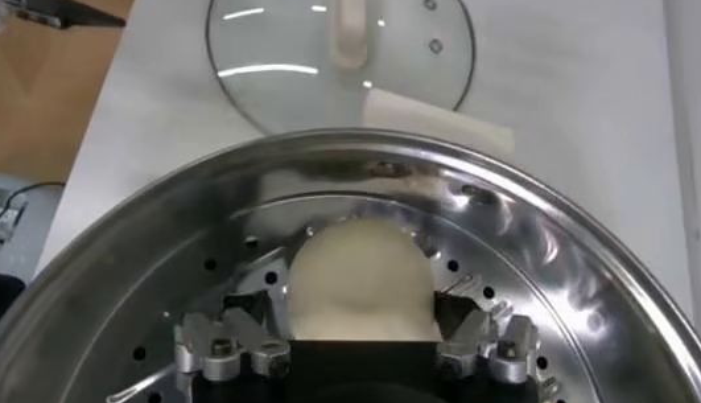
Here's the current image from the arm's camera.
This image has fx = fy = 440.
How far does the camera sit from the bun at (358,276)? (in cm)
Approximately 22.9 cm
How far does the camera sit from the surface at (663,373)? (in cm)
Approximately 22.7 cm
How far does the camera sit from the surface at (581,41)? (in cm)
Approximately 51.8 cm
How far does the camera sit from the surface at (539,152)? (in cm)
Approximately 46.4 cm
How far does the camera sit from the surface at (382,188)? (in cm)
Approximately 25.2 cm
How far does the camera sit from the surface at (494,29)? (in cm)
Approximately 50.1 cm
